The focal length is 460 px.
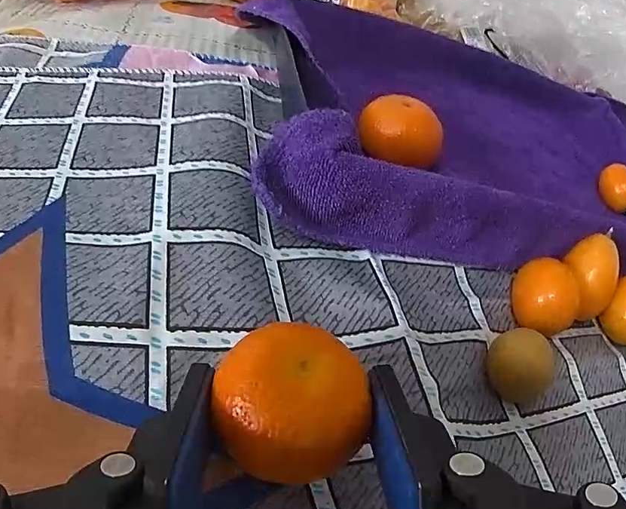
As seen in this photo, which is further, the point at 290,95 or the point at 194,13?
the point at 194,13

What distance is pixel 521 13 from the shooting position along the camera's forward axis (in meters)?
0.36

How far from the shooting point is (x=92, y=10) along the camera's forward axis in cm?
27.5

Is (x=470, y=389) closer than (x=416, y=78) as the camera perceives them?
Yes

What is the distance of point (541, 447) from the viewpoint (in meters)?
0.14

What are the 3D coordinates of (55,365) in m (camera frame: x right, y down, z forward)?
(-0.071, 0.031, 0.112)

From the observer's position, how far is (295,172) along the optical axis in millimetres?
164

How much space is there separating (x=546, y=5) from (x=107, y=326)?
1.447 ft

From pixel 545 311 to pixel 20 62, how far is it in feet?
0.96

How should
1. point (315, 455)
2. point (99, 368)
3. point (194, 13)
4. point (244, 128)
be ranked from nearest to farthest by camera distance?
point (315, 455) → point (99, 368) → point (244, 128) → point (194, 13)

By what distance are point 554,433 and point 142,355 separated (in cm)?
14.7

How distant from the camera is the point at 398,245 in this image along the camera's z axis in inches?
7.22

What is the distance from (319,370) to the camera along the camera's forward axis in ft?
0.34

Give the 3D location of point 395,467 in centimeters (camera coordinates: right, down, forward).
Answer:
(1.7, 4.3, 8.6)

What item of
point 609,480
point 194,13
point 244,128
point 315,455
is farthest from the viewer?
point 194,13

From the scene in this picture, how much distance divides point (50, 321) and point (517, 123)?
1.124 ft

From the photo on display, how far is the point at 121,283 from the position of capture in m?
0.14

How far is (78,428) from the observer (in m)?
0.10

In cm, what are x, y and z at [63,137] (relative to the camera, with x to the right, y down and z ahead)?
(-10.9, -5.2, 17.8)

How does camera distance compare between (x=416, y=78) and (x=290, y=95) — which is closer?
(x=290, y=95)

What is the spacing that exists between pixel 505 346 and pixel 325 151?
3.64 inches

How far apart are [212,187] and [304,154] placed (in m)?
0.04

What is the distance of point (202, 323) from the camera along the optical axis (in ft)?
0.45
